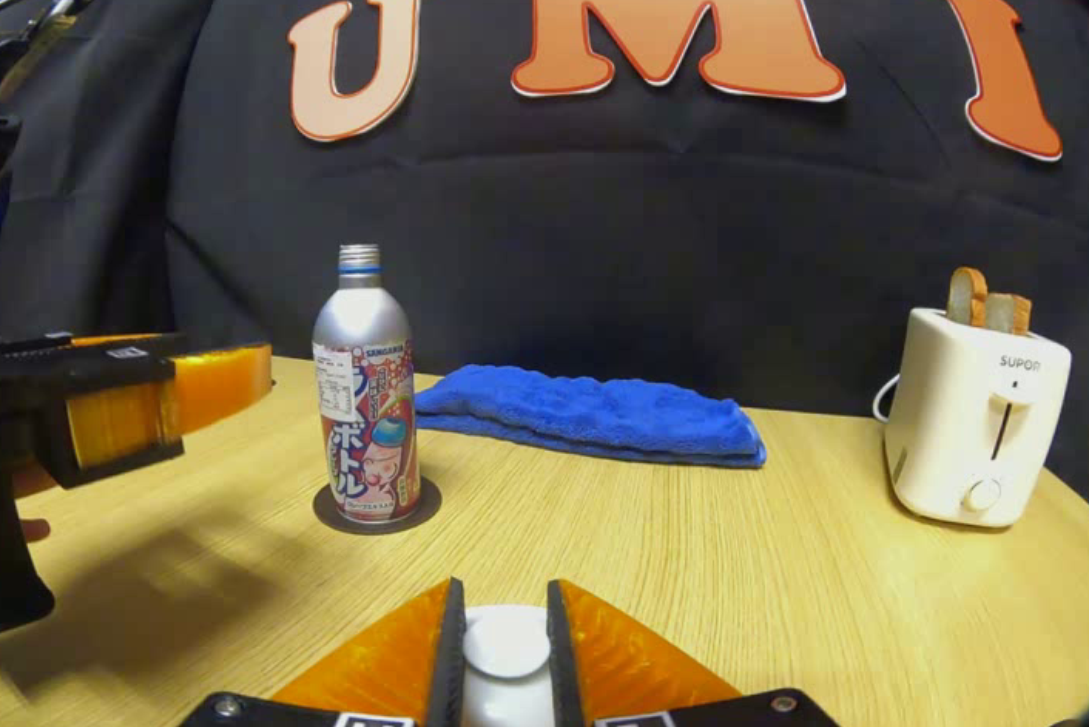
**Question:** teleop here, will the bottle fit between the pads at 24 millimeters open? Yes or no?
**Answer:** No

**Question:** Is it the blue towel or the bottle that's closer to the camera? Answer in a sentence.
**Answer:** The bottle is nearer the lens.

